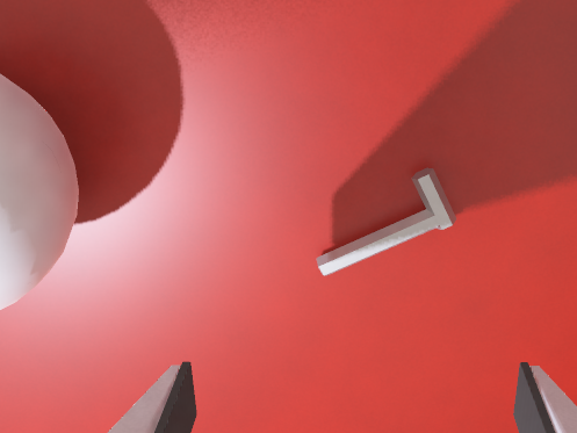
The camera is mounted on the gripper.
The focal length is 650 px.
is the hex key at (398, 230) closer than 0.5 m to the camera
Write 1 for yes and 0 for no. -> 1
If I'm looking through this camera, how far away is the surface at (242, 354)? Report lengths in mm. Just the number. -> 234
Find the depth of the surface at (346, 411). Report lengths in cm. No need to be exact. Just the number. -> 24
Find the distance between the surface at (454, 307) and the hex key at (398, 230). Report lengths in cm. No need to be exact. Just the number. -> 4
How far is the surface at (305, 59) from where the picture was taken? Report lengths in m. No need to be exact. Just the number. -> 0.19
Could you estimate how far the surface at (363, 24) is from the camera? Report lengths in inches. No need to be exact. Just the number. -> 7
